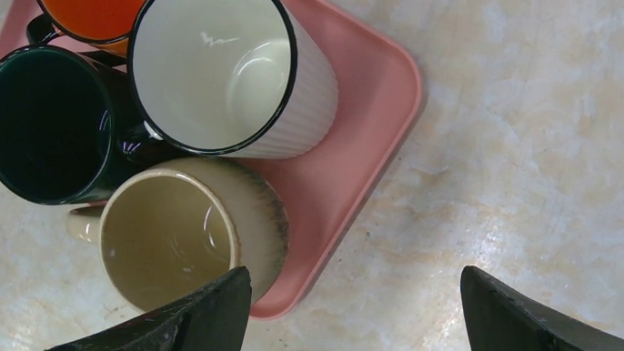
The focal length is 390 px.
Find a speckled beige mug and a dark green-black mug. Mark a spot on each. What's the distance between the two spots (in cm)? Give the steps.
Speckled beige mug: pixel (190, 222), depth ≈ 25.5 cm
Dark green-black mug: pixel (66, 145), depth ≈ 25.6 cm
Offset across the image ≈ 9.7 cm
Depth offset = 25.6 - 25.5 = 0.1 cm
Straight-line distance = √(offset across the image² + depth offset²) = √(9.7² + 0.1²) = 9.7 cm
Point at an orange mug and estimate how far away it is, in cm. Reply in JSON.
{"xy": [96, 22], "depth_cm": 21.1}
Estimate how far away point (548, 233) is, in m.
0.265
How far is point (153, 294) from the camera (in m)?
0.228
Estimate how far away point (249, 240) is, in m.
0.212
